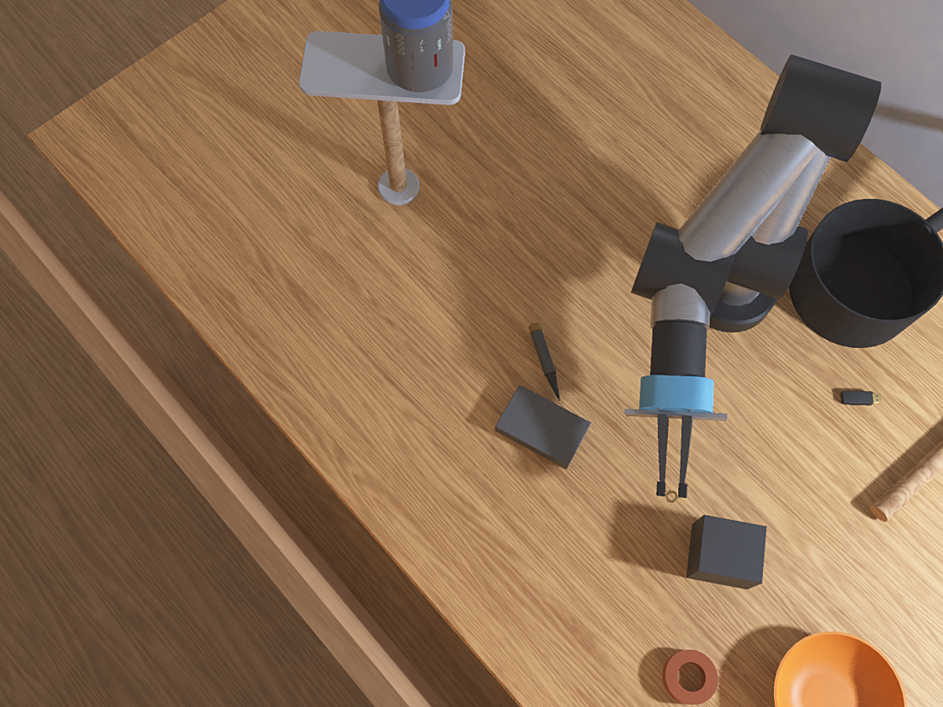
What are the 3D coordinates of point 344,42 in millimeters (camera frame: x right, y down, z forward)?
(-144, -352, 1066)

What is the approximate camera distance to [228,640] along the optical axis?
1929 millimetres

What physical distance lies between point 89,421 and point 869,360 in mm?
1624

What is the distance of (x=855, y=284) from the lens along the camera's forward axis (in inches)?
49.30

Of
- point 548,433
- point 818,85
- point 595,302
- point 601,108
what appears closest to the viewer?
point 818,85

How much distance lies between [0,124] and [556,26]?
1622 mm

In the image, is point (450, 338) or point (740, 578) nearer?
point (740, 578)

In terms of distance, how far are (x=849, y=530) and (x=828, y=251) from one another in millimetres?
375

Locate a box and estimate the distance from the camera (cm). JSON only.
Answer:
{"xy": [727, 552], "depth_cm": 107.0}

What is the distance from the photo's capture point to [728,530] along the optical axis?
107.9 centimetres

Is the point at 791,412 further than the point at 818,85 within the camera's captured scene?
Yes

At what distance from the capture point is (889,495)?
1.14 meters

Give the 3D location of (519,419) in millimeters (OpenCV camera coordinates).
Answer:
(60, 81, 1168)

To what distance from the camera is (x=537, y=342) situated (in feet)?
3.97

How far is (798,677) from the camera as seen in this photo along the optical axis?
107.8 cm

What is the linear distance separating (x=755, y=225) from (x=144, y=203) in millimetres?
807

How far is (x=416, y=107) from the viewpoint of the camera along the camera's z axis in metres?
1.35

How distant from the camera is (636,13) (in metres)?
1.41
